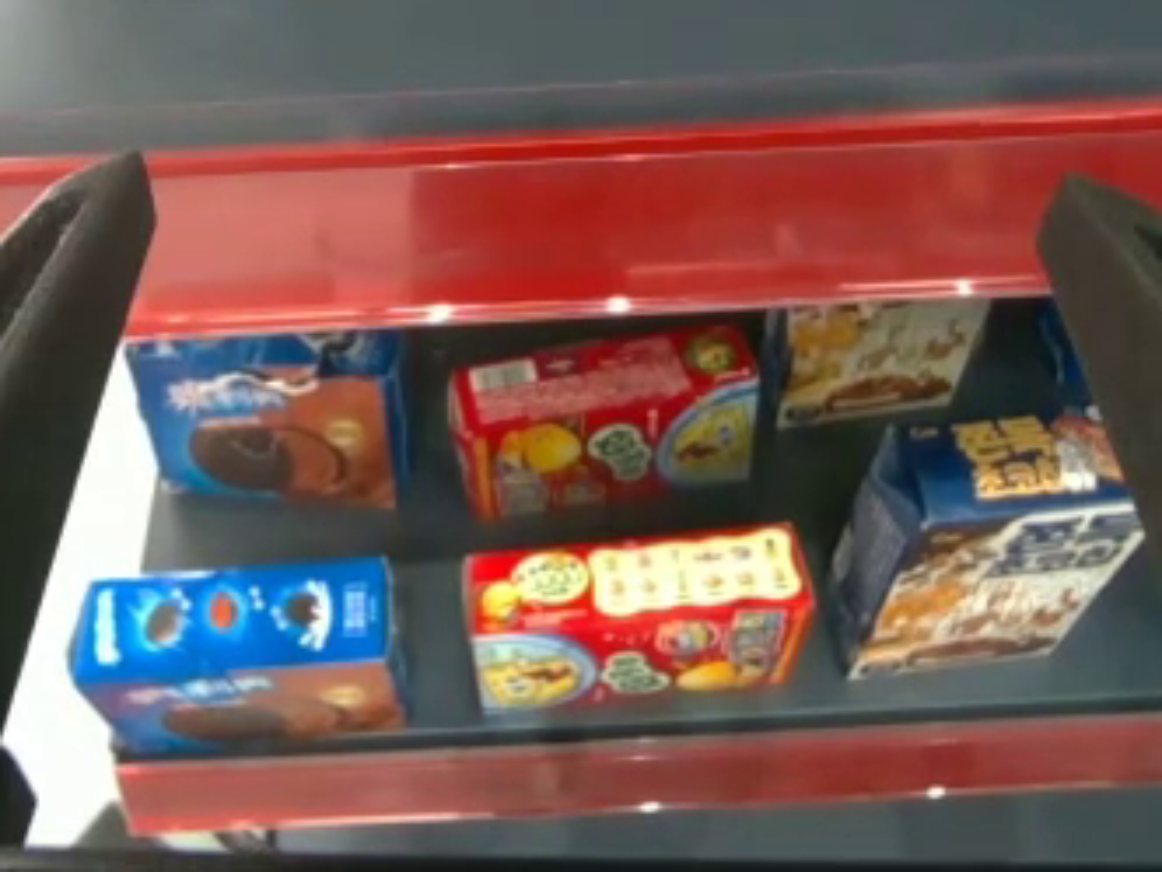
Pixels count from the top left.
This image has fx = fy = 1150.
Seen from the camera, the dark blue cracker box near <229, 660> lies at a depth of 47.0 centimetres.
